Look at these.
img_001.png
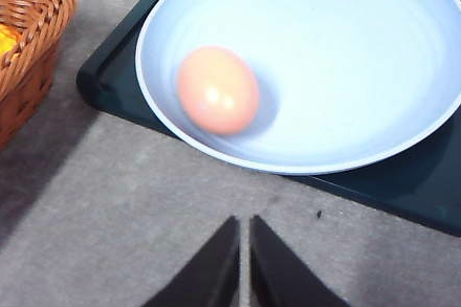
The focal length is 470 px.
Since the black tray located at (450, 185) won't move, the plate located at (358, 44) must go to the right in the image to meet it.
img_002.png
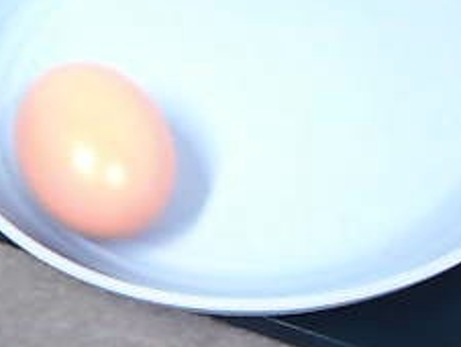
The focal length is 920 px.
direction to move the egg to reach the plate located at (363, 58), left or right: right
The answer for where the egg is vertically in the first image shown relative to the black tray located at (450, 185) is up.
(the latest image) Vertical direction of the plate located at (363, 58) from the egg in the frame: up
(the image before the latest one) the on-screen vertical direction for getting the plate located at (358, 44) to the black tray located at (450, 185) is down
